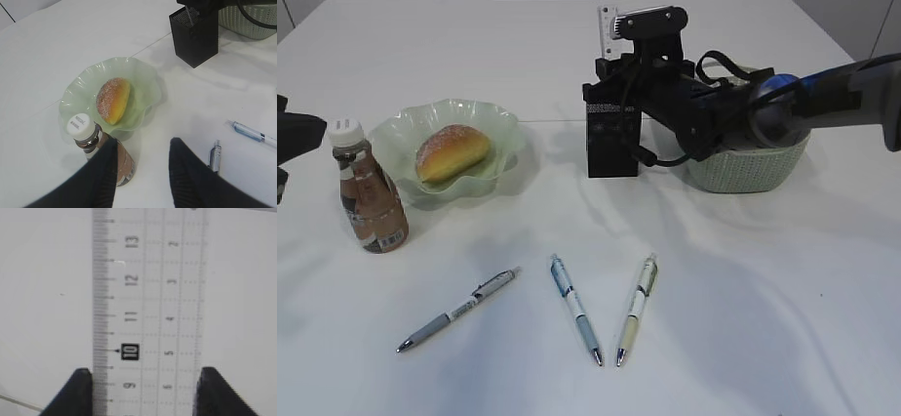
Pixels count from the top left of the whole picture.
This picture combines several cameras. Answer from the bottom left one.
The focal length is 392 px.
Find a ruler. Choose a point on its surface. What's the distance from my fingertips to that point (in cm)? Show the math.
Where the fingertips would meet: at (142, 379), depth ≈ 12.1 cm
Ruler: at (149, 280), depth ≈ 10.9 cm
Ahead = object depth − fingertip depth = 10.9 − 12.1 = -1.2 cm
Right of the fingertips ≈ 0.2 cm
Down from the fingertips ≈ -3.0 cm
Straight-line distance = √(ahead² + right² + down²) = √((-1.2)² + 0.2² + (-3.0)²) = 3.2 cm
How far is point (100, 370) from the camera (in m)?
0.12
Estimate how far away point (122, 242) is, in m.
0.11
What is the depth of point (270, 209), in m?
0.74
